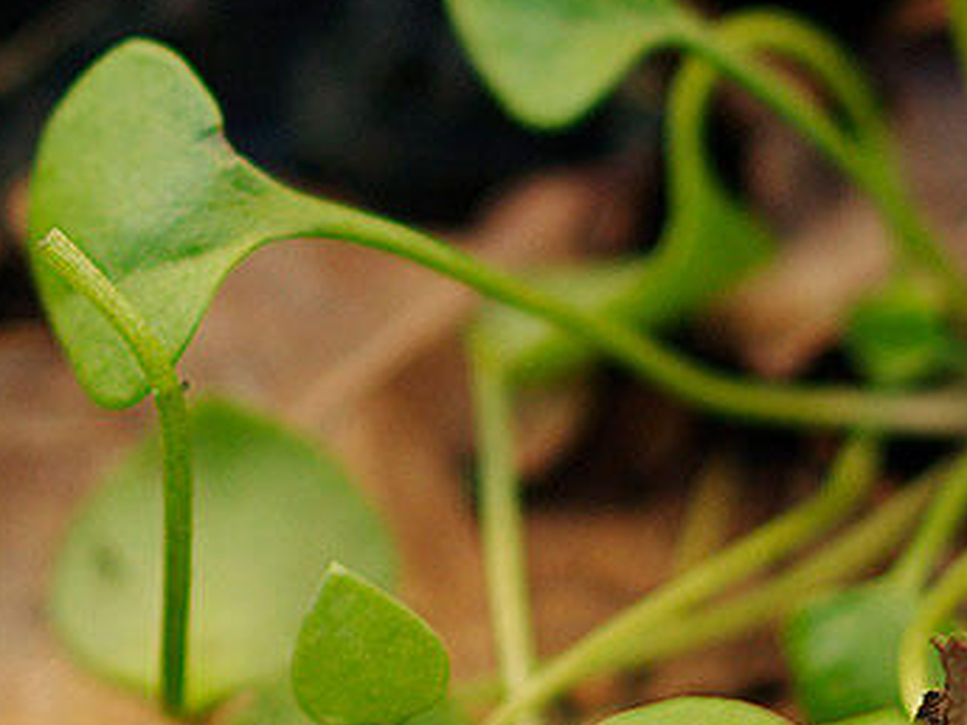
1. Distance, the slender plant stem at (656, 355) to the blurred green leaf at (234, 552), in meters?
0.029
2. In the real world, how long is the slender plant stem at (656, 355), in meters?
0.044
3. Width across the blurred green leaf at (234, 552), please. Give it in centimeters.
1.6
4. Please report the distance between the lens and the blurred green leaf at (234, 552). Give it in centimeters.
14.4
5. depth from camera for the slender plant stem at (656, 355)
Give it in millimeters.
156
